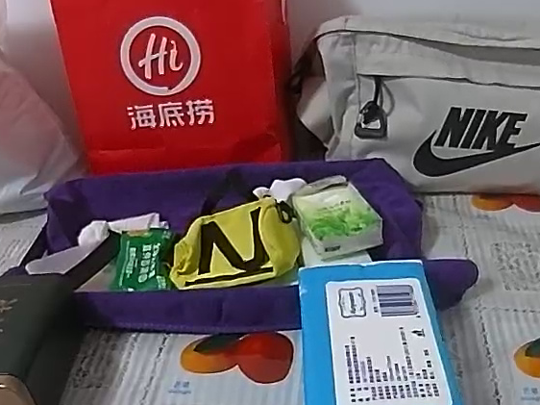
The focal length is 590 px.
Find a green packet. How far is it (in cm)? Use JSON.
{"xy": [142, 261], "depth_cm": 51.3}
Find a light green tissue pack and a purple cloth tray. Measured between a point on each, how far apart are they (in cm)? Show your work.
Light green tissue pack: at (336, 217), depth ≈ 46.9 cm
Purple cloth tray: at (411, 206), depth ≈ 51.9 cm
Offset across the image ≈ 7.3 cm
Depth offset = 51.9 - 46.9 = 5.0 cm
Total distance = sqrt(offset across the image^2 + depth offset^2) = sqrt(7.3^2 + 5.0^2) = 8.8 cm
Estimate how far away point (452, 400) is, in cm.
31.6
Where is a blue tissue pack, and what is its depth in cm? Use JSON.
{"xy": [382, 374], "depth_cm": 33.2}
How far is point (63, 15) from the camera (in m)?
0.532
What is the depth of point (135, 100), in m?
0.586
